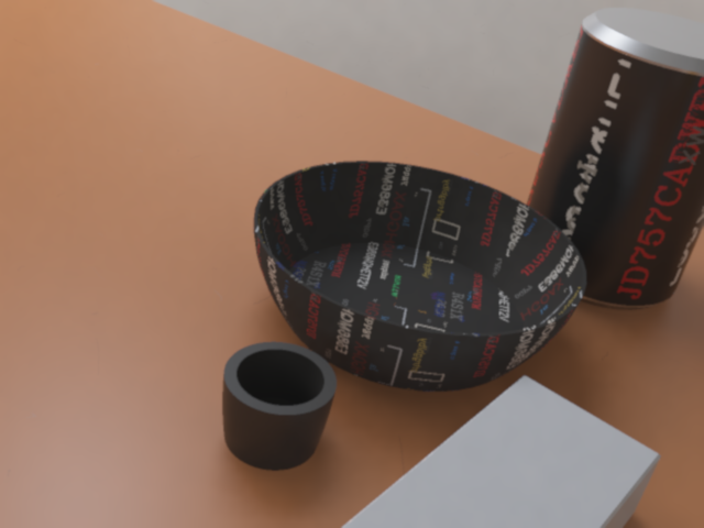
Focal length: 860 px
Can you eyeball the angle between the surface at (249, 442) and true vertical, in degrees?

6 deg

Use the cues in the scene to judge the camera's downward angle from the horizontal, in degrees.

31 deg

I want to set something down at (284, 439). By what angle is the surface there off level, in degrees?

85 deg

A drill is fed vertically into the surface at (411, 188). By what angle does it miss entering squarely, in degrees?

75 deg

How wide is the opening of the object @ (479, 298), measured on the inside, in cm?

12.2 cm

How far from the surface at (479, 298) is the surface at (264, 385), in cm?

11.6 cm

